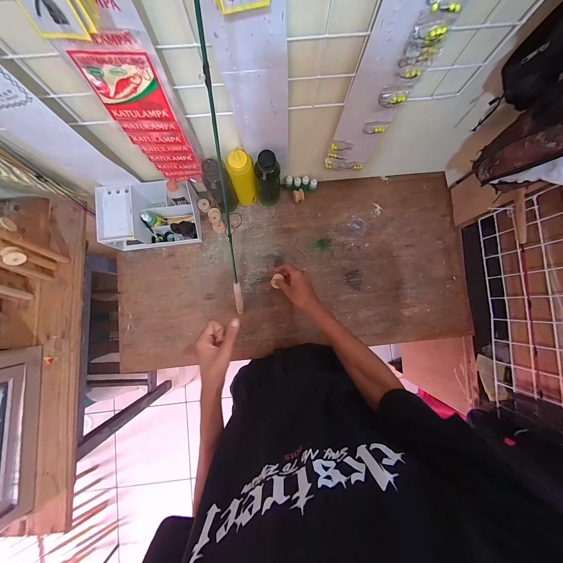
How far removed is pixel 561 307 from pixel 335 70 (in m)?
0.66

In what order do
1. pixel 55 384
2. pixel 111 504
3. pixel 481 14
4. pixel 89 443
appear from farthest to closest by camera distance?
pixel 111 504 > pixel 89 443 > pixel 55 384 > pixel 481 14

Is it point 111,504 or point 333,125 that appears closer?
point 333,125

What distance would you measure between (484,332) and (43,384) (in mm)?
1174

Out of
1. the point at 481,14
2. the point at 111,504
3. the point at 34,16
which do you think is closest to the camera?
the point at 34,16

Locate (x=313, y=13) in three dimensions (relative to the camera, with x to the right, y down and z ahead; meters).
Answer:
(0.040, -0.335, 0.303)

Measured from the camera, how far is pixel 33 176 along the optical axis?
20.02 inches

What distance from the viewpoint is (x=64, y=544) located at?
3.769 ft

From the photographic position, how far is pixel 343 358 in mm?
482

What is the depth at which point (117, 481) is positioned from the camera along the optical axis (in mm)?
1263

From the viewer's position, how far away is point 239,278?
2.255ft

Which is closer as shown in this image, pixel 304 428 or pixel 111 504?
pixel 304 428

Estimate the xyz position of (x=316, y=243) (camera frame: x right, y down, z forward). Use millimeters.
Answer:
(102, -111, 703)

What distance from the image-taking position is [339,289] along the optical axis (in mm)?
681

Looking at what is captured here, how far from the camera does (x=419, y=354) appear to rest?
103.0 centimetres

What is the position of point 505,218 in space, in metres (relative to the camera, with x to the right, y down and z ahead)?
(0.578, -0.163, 0.626)

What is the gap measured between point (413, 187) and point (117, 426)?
1166 mm

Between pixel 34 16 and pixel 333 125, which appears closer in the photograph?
pixel 34 16

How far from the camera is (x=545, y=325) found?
0.55m

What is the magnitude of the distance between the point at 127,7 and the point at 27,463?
84.0 centimetres

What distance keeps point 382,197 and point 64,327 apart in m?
0.91

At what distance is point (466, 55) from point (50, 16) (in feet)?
1.77

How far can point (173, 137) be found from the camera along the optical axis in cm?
45.0
